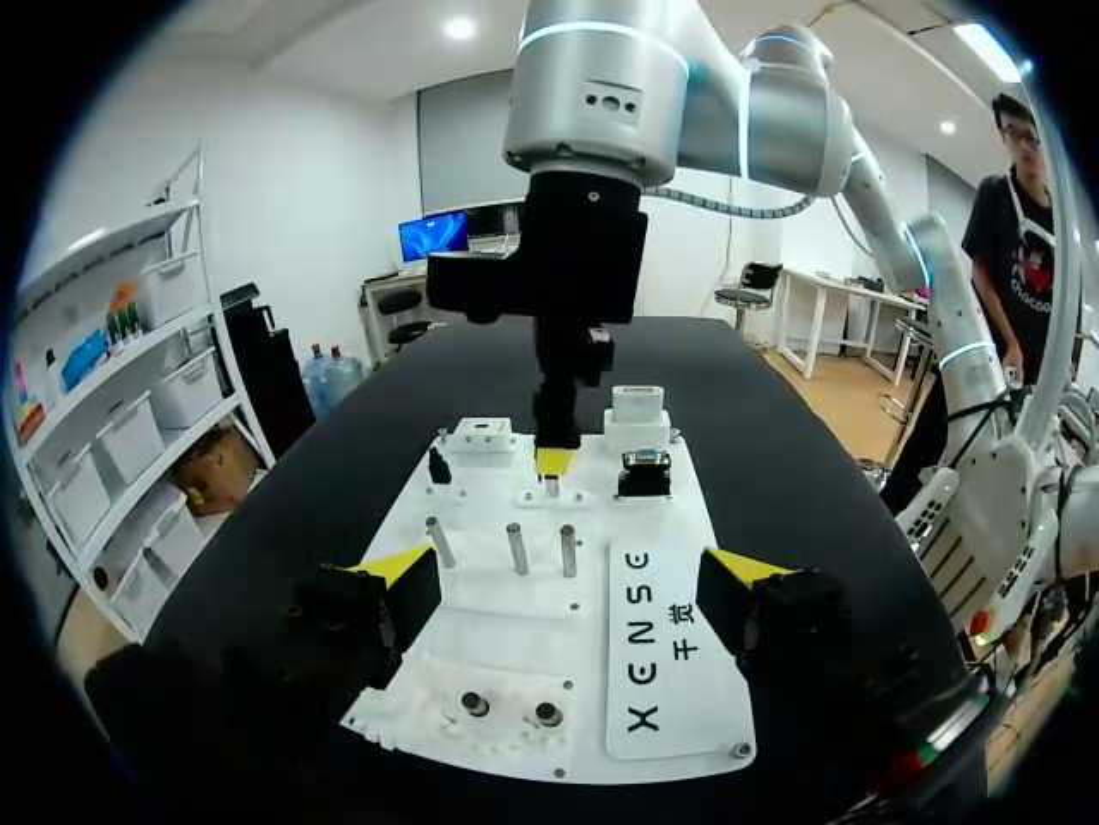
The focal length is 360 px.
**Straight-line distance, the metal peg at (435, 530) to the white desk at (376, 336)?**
286.8 cm

